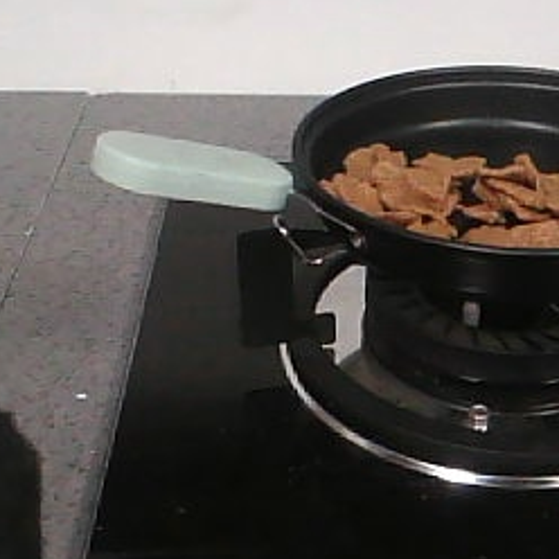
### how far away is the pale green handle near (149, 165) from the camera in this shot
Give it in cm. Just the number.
32.8

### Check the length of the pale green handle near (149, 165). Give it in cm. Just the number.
6.3

